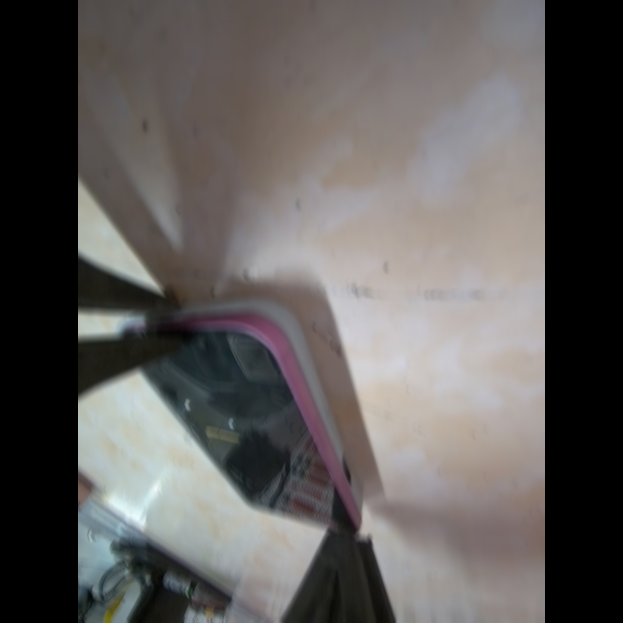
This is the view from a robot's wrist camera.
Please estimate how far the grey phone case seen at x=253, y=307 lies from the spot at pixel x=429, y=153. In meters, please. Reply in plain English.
A straight line from the grey phone case seen at x=253, y=307 to the spot at pixel x=429, y=153 would be 0.061 m long.

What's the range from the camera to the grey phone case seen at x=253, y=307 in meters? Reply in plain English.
The camera's distance to the grey phone case seen at x=253, y=307 comes out to 0.087 m.

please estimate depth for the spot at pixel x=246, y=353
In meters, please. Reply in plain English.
The spot at pixel x=246, y=353 has a depth from the camera of 0.088 m.

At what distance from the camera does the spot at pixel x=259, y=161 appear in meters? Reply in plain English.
The depth of the spot at pixel x=259, y=161 is 0.073 m.

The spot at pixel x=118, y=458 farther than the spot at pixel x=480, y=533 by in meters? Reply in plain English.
Measured from the camera, the spot at pixel x=118, y=458 sits behind the spot at pixel x=480, y=533 by 0.052 m.

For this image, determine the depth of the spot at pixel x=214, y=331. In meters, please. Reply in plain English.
The camera depth at the spot at pixel x=214, y=331 is 0.087 m.

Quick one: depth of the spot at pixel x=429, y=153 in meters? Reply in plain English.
In camera coordinates, the spot at pixel x=429, y=153 has a depth of 0.063 m.

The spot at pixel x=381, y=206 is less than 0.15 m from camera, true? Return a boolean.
True

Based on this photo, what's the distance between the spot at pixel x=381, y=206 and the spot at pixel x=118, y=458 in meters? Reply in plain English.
Measured in 3D, the distance from the spot at pixel x=381, y=206 to the spot at pixel x=118, y=458 is 0.243 m.

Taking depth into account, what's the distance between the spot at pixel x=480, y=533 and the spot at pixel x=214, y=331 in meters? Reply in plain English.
The straight-line distance between the spot at pixel x=480, y=533 and the spot at pixel x=214, y=331 is 0.179 m.

